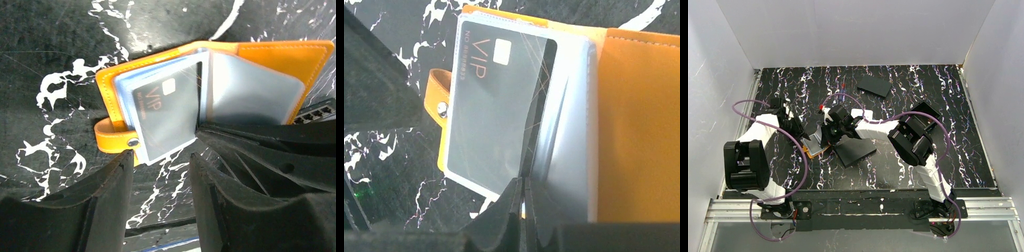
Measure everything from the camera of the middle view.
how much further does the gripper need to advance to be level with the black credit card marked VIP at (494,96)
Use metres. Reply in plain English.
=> The approach depth from the fingertips to the black credit card marked VIP at (494,96) is about 0.03 metres.
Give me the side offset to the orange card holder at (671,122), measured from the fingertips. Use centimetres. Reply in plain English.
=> The off-center distance of the orange card holder at (671,122) from the gripper centerline is 5 centimetres right.
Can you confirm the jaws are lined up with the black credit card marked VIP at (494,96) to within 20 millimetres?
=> No
